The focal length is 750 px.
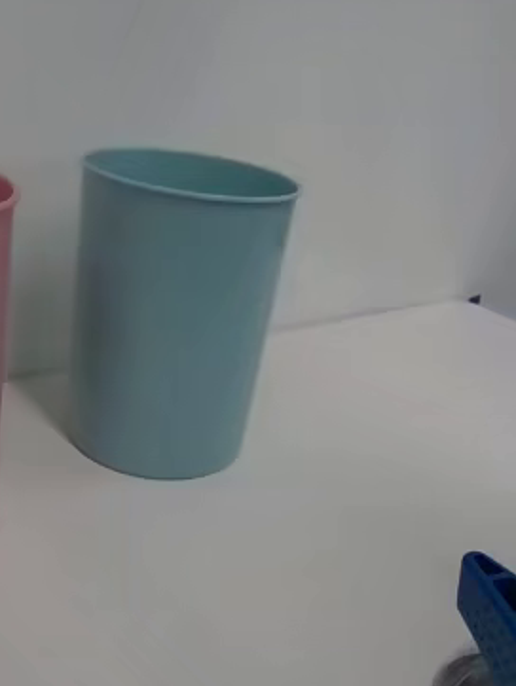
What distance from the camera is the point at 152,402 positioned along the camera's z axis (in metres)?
0.54

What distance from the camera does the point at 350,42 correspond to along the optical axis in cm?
76.2

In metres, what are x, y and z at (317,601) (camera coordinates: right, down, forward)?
(0.038, 0.166, 0.475)

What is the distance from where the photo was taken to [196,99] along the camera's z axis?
671 mm

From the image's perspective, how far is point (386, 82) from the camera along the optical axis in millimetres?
819

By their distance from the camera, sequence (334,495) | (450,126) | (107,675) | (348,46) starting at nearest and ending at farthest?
(107,675), (334,495), (348,46), (450,126)

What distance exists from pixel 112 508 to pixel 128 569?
0.215 feet

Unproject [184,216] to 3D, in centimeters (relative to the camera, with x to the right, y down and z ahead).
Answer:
(-4.8, -8.1, 48.4)

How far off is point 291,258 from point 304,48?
0.22m

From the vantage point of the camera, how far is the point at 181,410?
0.55 meters

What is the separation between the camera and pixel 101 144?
24.73 inches

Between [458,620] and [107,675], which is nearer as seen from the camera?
[107,675]

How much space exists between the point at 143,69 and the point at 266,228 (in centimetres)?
21.1

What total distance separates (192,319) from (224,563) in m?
0.17

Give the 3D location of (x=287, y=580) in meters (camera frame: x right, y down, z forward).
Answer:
(0.019, 0.157, 0.488)

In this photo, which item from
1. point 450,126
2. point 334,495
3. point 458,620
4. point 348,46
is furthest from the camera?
point 450,126

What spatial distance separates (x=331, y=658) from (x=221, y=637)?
0.07 meters

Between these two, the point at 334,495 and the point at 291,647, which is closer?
the point at 291,647

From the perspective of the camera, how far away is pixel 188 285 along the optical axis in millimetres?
505

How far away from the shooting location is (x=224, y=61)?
67.5 centimetres

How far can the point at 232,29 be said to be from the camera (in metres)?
0.67

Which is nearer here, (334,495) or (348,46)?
(334,495)

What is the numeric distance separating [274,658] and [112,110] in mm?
445
